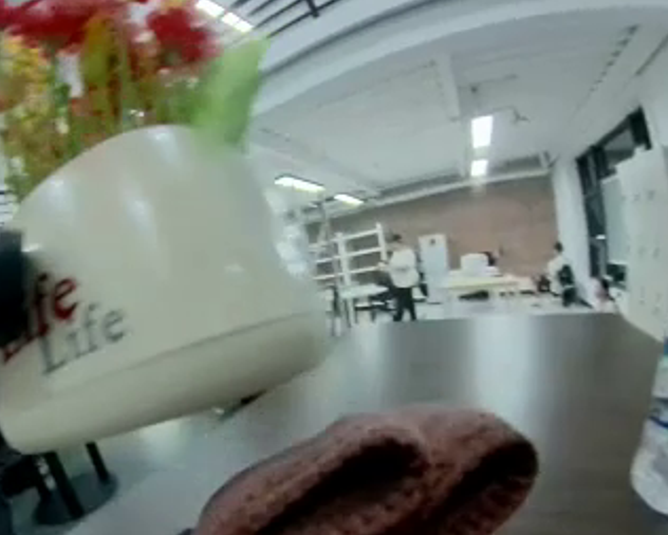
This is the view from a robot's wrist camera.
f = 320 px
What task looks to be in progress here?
The white pot seems to be getting picked up or moved near the dark table.

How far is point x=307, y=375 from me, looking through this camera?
655 millimeters

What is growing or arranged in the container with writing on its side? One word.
Flowers

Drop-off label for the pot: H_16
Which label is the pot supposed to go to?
Label H_16

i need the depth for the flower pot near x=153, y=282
60 millimeters

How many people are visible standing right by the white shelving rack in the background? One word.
One

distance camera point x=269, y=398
545 millimeters

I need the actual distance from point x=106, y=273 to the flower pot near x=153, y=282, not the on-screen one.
11 millimeters

